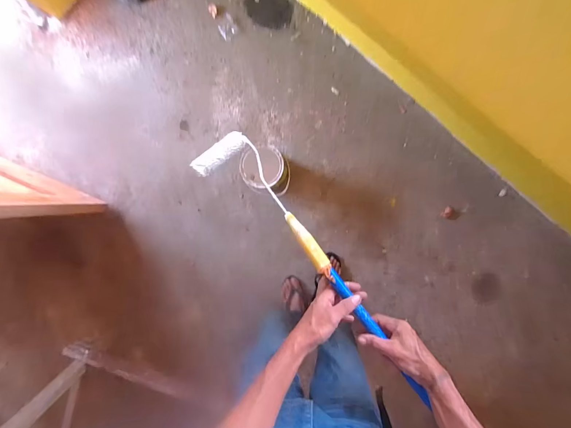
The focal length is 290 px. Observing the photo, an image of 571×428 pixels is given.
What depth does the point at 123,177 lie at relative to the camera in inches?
52.64

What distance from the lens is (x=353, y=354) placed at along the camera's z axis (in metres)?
0.683

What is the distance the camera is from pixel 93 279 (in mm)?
1322

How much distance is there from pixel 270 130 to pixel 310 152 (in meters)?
0.196

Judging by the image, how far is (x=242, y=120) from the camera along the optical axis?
1.246m

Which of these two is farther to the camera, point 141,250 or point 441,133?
point 141,250

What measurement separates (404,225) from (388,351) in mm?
805

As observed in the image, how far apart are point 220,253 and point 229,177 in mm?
350

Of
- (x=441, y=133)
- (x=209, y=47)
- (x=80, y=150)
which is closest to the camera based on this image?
(x=441, y=133)

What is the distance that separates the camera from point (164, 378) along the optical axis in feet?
3.733

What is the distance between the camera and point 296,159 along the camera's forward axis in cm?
125.8

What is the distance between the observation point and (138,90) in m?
1.288

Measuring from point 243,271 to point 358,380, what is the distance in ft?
2.505

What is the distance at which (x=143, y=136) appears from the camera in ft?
4.277

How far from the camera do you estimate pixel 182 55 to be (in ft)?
4.107

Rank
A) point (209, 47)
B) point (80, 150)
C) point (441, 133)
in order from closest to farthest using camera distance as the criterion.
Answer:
point (441, 133) < point (209, 47) < point (80, 150)

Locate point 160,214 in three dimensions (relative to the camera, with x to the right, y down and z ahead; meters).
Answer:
(-0.572, 0.004, 1.319)

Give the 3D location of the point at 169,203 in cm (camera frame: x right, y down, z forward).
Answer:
(-53.0, -4.6, 131.1)

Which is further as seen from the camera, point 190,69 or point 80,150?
point 80,150

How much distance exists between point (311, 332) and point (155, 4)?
1.468m

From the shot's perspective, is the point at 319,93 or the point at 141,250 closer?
the point at 319,93

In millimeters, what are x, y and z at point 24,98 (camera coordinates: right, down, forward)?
(-1248, -549, 1371)

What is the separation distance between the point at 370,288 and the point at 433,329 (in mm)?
319
